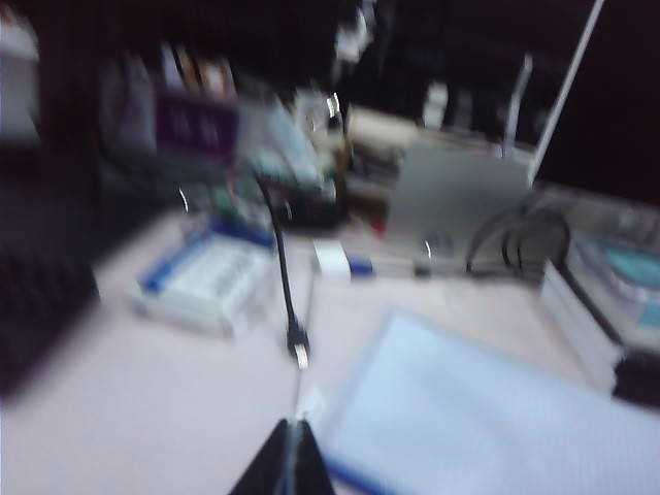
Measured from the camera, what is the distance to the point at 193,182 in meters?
0.671

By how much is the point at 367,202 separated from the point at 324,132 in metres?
0.285

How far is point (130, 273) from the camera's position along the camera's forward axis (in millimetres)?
510

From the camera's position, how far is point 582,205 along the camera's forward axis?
24.95 inches

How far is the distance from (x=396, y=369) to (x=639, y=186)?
31.8 centimetres

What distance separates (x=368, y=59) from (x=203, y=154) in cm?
32.1

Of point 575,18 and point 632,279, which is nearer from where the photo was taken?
point 632,279

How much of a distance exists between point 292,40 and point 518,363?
53.4 centimetres

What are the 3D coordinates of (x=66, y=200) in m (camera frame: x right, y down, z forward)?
(-0.348, -0.062, 0.603)

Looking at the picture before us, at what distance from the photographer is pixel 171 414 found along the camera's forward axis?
36.0 cm

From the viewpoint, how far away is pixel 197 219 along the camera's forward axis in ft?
2.140

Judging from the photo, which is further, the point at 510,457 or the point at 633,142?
the point at 633,142

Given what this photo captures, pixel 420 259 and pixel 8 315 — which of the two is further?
pixel 420 259

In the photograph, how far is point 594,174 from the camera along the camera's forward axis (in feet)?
1.592

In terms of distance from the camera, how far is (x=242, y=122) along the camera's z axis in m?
0.633

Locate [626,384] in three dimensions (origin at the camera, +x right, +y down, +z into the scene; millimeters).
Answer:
(296, 140, 484)

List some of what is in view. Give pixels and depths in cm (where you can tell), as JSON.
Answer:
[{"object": "cable plug", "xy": [296, 345]}, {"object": "bag", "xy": [486, 424], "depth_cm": 41.8}]

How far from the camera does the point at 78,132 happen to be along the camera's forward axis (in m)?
0.571
